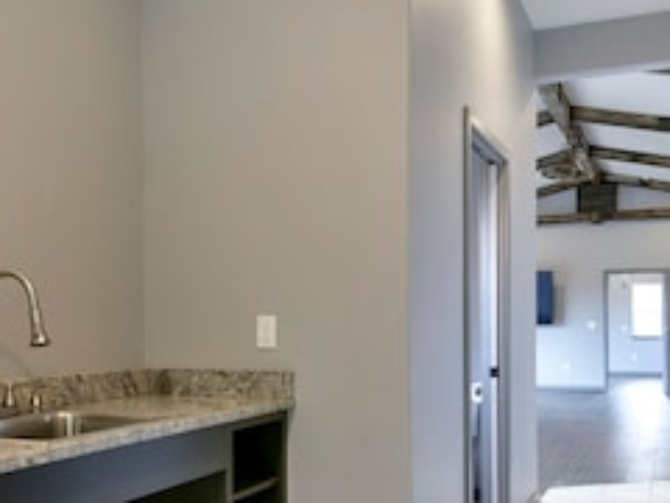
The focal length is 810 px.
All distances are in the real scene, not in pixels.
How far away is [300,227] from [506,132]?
6.35 feet

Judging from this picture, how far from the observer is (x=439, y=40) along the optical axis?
125 inches

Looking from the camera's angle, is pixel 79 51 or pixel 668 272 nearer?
pixel 79 51

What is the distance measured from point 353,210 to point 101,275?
0.90m

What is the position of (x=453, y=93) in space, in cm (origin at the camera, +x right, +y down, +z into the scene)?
(46, -61, 335)

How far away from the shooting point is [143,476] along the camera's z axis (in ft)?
6.64

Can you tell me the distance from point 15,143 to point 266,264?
913mm

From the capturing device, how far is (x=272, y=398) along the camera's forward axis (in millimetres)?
2786

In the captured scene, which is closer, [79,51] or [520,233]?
[79,51]

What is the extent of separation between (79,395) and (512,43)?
10.1 feet

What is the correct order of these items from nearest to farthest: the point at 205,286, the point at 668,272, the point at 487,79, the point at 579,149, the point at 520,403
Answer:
the point at 205,286 → the point at 487,79 → the point at 520,403 → the point at 579,149 → the point at 668,272

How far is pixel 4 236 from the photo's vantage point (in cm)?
236

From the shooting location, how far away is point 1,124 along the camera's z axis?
2.39m

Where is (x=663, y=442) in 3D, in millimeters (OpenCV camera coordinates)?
(3074, 1838, 7729)

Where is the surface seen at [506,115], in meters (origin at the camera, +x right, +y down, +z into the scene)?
(0.88, -0.68, 4.40)

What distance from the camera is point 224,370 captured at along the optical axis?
2.88 metres

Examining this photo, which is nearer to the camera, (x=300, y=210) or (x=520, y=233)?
(x=300, y=210)

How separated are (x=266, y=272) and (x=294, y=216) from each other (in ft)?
0.72

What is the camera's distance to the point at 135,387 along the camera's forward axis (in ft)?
9.40

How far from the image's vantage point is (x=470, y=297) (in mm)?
3464

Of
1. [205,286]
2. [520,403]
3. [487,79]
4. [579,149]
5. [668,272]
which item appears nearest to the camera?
[205,286]

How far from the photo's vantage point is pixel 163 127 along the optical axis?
3036mm

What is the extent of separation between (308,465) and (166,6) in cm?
176
